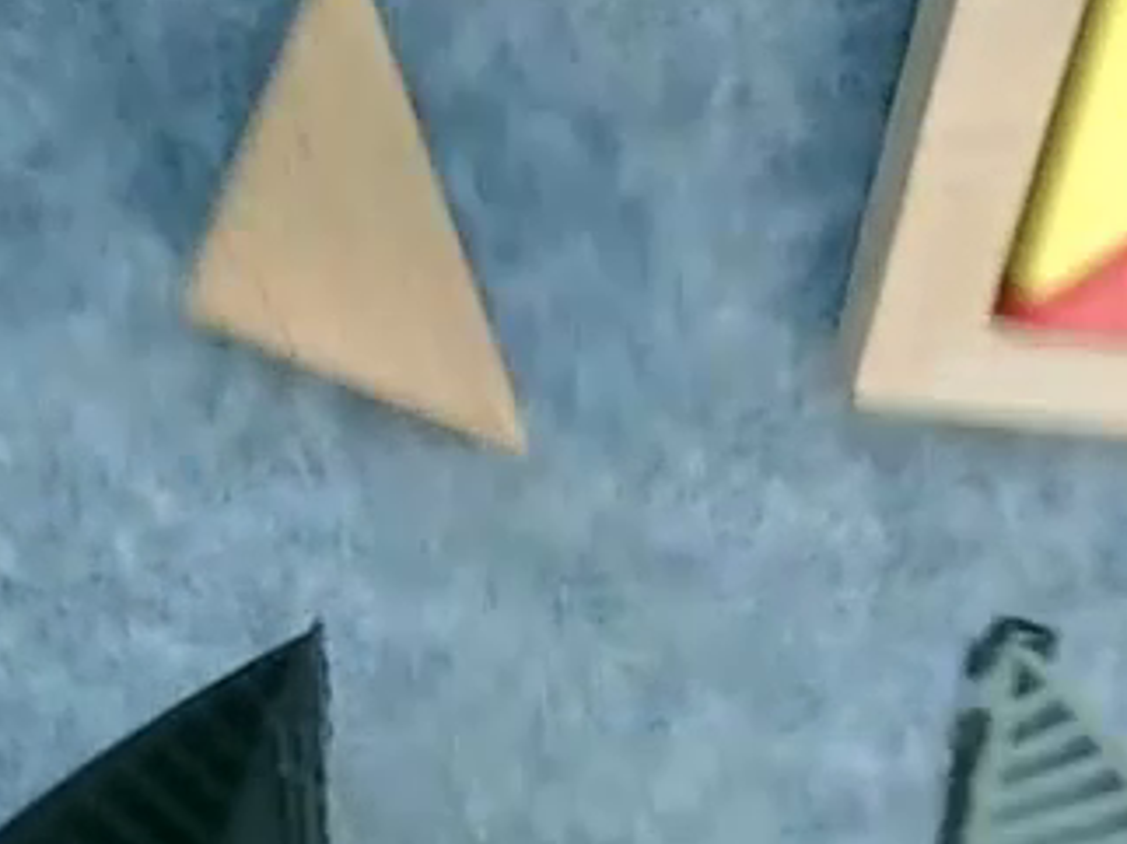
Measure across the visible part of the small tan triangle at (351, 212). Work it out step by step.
Physical size ≈ 2.3 cm
Endpoints: (196, 267), (437, 182)
Apparent size = √((437 - 196)² + (267 - 182)²) = 256 px
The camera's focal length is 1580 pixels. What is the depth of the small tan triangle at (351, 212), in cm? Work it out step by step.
Distance from the camera = focal length · physical size / apparent size = 1580 · 2.3 / 256 = 14.2 cm
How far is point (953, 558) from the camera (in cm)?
15.6
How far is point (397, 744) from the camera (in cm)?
17.2
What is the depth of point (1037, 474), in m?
0.151
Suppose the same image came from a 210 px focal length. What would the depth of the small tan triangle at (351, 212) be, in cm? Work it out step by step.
Distance from the camera = focal length · physical size / apparent size = 210 · 2.3 / 256 = 1.9 cm
